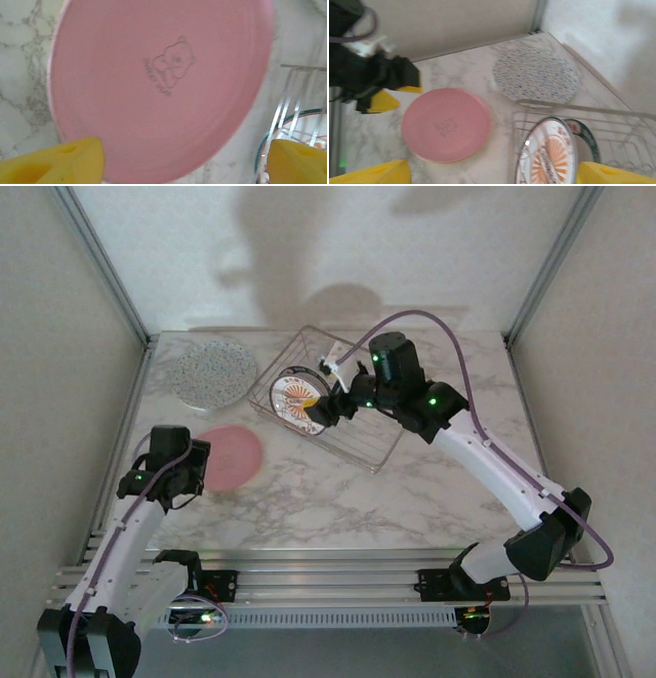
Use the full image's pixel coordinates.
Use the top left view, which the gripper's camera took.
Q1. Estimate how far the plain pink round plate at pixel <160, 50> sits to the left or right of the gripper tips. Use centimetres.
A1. left: 2.1 cm

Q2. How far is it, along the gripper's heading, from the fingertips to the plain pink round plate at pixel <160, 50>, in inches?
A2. 4.1 in

